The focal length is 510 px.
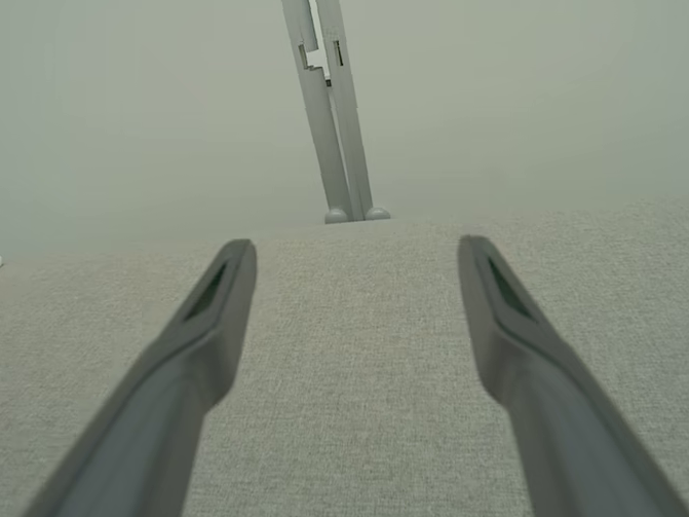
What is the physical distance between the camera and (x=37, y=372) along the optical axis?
36.6cm

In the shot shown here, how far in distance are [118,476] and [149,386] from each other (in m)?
0.014

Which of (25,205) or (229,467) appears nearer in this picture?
(229,467)

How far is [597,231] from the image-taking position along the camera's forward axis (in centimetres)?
40.1

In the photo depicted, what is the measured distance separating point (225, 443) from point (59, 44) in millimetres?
754

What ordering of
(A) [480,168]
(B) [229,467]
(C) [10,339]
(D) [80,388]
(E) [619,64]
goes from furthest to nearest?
(A) [480,168] > (E) [619,64] > (C) [10,339] > (D) [80,388] > (B) [229,467]

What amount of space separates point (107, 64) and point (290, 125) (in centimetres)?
30.5

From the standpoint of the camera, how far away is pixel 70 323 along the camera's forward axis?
416 millimetres

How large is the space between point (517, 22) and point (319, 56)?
0.274 m

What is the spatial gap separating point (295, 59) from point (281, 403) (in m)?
0.568

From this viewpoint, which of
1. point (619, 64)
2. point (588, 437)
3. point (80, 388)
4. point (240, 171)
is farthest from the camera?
point (240, 171)

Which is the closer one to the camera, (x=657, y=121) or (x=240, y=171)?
(x=657, y=121)

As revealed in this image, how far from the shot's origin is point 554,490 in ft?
0.223

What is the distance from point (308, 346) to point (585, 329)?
169mm

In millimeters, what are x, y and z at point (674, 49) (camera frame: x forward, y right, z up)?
(636, 430, 271)

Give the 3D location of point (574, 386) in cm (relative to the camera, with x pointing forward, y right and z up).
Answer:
(7.5, 3.3, -1.8)

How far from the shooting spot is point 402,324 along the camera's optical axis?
33.6cm

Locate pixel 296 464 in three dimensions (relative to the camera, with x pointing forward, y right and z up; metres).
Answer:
(0.263, -0.024, -0.102)

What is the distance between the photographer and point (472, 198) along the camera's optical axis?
78.2 centimetres

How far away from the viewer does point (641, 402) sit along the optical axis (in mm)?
257

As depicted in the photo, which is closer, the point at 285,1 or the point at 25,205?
the point at 285,1

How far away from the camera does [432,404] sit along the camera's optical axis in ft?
0.912

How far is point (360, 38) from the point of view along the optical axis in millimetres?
686
